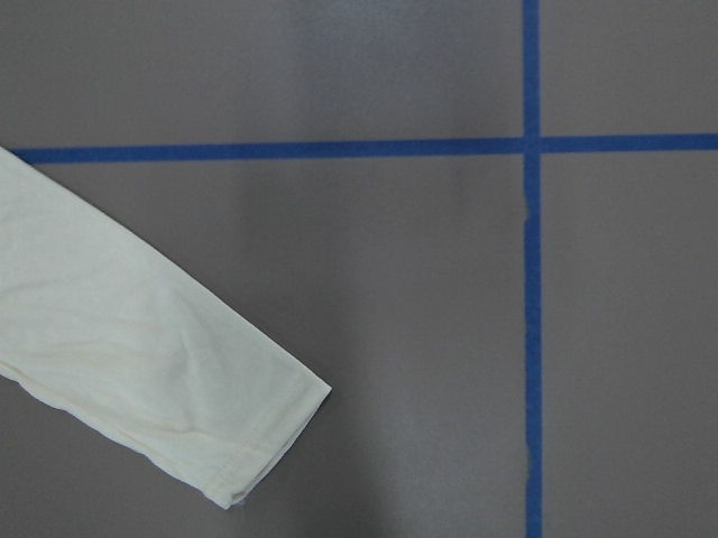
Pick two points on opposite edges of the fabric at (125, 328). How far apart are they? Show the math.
Real size ≈ 11.5 cm
Opposite edges: (70, 412), (170, 261)
Size in pixels = √((170 - 70)² + (412 - 261)²) = 181 px
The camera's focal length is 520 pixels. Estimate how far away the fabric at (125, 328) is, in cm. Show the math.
Distance = focal length · real size / size in pixels = 520 · 11.5 / 181 = 33.0 cm
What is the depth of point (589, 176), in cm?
30.9
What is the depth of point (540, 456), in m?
0.314
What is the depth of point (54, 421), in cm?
32.7
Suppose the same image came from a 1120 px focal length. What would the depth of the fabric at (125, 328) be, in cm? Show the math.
Distance = focal length · real size / size in pixels = 1120 · 11.5 / 181 = 71.2 cm
